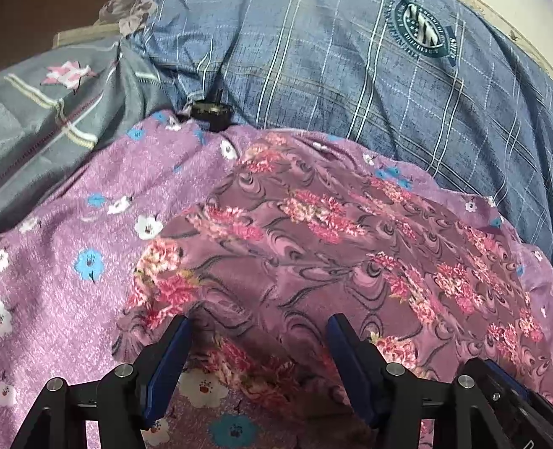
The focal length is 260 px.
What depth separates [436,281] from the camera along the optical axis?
0.23 meters

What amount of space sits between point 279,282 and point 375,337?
0.245 ft

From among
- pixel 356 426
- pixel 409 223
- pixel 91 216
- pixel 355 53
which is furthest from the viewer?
pixel 355 53

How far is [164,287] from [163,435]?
9.0 centimetres

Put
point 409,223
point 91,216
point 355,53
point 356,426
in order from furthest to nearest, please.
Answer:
point 355,53, point 409,223, point 91,216, point 356,426

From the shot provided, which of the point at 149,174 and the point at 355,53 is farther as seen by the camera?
the point at 355,53

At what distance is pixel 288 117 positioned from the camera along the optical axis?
0.44 meters

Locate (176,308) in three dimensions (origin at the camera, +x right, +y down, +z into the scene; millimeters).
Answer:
(-57, 47, 133)

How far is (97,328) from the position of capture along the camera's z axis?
0.431ft

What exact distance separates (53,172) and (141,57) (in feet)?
0.96

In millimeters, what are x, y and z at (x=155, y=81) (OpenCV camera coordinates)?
(-199, -252, 359)

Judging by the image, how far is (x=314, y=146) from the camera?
15.67 inches

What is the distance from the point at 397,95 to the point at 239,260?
16.37 inches

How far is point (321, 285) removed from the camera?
163 millimetres

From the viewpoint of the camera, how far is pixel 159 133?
0.31 m

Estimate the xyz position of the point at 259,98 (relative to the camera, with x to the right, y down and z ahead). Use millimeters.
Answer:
(-27, -230, 429)

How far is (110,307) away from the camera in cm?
14.3

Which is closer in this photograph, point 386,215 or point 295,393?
point 295,393

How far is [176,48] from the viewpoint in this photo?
39.3 centimetres

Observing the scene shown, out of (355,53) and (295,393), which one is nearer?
(295,393)

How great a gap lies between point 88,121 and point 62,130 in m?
0.04

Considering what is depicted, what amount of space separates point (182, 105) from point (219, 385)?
462 millimetres

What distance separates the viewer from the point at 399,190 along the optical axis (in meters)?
0.34
